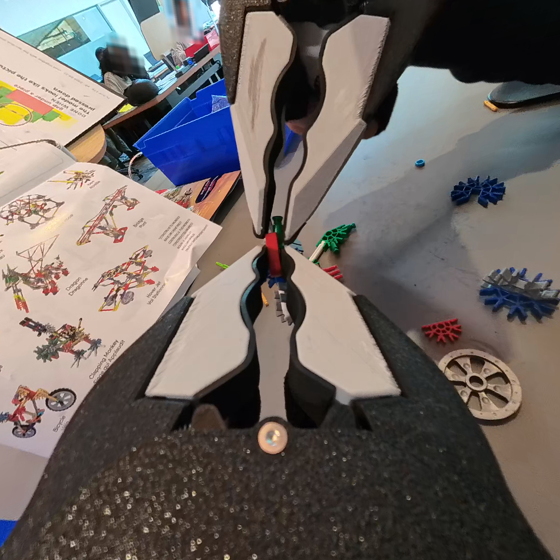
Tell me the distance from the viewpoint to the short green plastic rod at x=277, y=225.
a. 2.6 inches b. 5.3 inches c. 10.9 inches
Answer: b.
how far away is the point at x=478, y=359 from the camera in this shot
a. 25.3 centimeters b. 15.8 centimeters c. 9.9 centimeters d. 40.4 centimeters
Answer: b.
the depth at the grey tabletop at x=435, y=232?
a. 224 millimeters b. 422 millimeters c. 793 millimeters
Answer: a.
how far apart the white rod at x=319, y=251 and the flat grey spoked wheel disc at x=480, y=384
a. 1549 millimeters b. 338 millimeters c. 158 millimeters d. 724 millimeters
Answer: c.
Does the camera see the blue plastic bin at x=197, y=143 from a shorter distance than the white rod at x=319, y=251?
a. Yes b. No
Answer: b.
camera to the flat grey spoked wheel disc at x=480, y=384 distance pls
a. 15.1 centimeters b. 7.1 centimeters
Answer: a.
